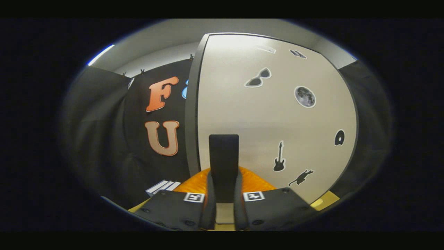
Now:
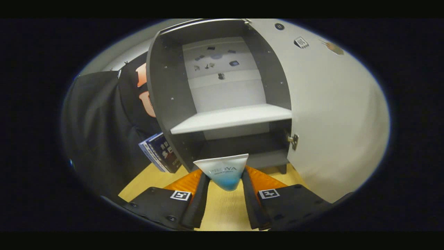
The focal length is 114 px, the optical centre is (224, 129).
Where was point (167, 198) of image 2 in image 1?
on the gripper
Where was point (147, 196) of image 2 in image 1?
on the gripper
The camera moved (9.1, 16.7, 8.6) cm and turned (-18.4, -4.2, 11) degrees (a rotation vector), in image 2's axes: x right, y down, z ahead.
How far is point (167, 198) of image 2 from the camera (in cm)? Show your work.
Same point in image 1: it moves with the camera, so can't triangulate
Depth ≈ 6.6 cm
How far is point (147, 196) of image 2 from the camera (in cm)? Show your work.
Same point in image 1: it moves with the camera, so can't triangulate
Depth ≈ 6.1 cm
